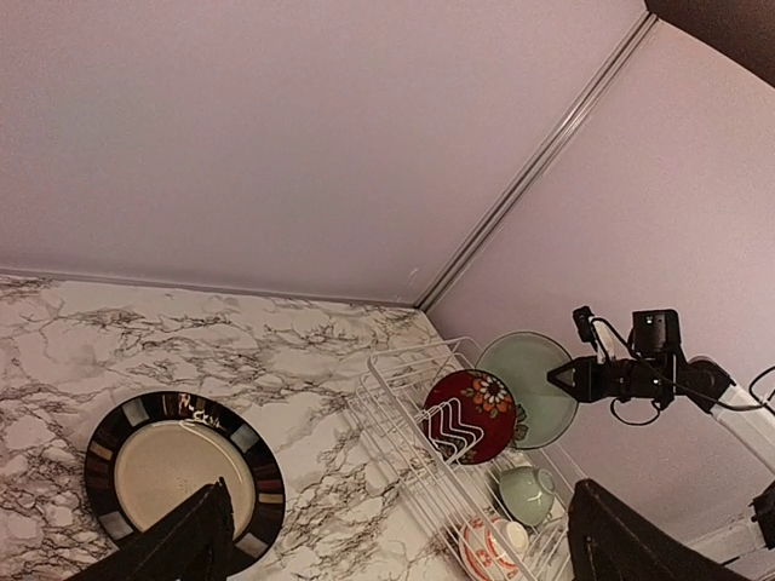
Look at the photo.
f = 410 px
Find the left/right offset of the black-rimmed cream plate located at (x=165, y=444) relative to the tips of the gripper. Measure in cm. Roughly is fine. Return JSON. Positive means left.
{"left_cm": 26}
